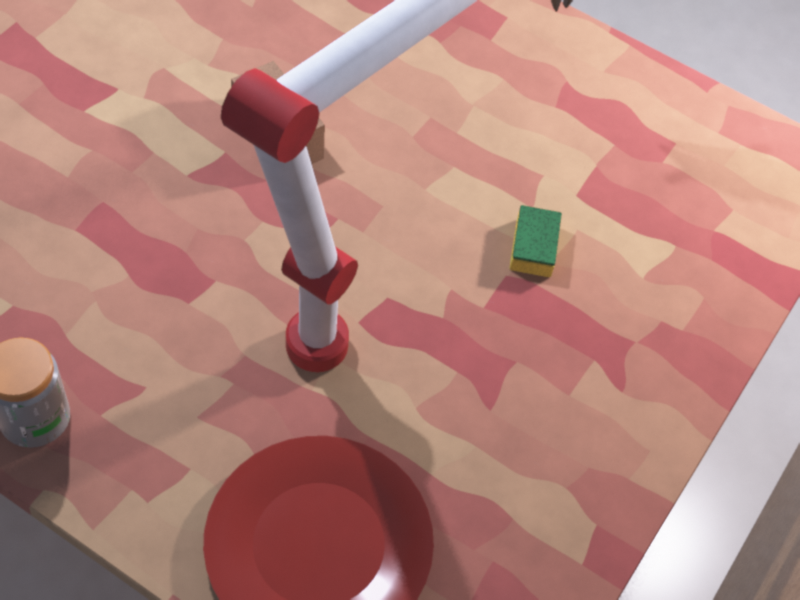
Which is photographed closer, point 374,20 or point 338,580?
point 374,20

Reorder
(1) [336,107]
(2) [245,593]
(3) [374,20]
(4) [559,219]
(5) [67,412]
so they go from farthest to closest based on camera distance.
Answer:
(1) [336,107] > (4) [559,219] > (5) [67,412] > (2) [245,593] > (3) [374,20]

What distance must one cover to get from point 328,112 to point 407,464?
1.829 ft

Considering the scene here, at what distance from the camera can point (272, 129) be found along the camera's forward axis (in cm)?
112.0

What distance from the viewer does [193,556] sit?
1461mm

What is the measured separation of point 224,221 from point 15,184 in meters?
0.285

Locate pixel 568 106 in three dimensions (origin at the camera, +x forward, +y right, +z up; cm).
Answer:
(187.1, 24.5, 28.1)

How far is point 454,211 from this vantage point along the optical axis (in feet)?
5.750

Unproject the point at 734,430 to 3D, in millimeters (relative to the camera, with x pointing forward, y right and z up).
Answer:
(2429, 631, -246)

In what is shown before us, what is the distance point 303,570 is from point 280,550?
1.40 inches

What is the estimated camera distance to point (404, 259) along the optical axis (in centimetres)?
170.4

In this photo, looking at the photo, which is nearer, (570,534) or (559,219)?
(570,534)

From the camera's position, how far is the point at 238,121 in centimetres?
113.5

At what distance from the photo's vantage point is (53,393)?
145.3 cm

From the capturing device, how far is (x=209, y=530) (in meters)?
1.461

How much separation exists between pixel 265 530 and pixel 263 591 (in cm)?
7.4

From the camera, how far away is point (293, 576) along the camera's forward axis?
1452 mm
